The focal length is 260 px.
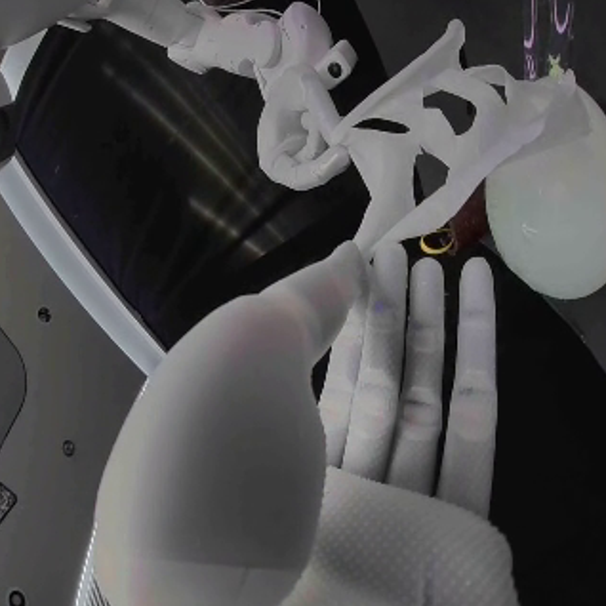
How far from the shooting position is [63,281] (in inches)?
38.13

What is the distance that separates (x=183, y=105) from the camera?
957mm

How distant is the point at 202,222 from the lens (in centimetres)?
120.6

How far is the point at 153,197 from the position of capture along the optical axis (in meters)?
1.110

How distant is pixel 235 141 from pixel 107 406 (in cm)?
120.7

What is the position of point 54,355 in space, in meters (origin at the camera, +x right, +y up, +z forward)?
(-1.130, -0.153, 0.832)

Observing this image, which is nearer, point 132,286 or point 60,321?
point 60,321

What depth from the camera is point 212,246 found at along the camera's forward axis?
1271mm

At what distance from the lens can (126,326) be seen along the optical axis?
1284 mm

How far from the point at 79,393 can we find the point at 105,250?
0.641 m

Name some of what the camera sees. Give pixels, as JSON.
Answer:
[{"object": "balloon", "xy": [563, 201]}]

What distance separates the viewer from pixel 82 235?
1.117 metres

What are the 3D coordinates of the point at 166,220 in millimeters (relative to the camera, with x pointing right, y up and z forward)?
(-672, 348, 1172)

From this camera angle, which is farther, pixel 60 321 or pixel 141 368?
pixel 141 368

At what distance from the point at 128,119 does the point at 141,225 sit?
43.5cm

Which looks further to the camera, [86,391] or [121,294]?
[121,294]

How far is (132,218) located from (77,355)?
0.619 meters

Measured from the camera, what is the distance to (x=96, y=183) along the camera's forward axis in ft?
3.349
